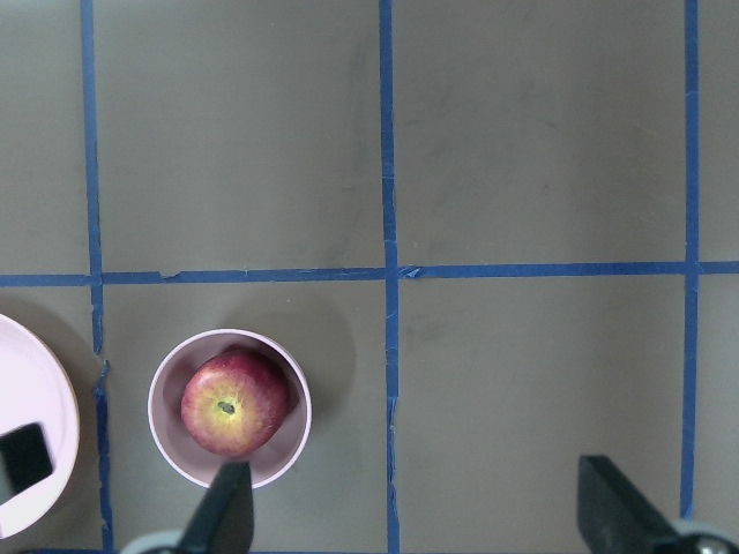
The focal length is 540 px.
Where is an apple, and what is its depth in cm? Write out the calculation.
Pixel: (234, 398)
Edge pixels: (202, 446), (267, 359)
Size in pixels = √((267 − 202)² + (446 − 359)²) = 109 px
Physical size ≈ 7.5 cm
Depth = focal length × physical size / size in pixels = 540 × 7.5 / 109 = 37.2 cm
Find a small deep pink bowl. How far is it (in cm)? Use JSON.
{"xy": [273, 458], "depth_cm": 40.5}
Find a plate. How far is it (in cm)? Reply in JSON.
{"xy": [37, 392], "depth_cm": 44.3}
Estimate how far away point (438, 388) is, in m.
0.432
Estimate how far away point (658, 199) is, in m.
0.416
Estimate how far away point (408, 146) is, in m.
0.422
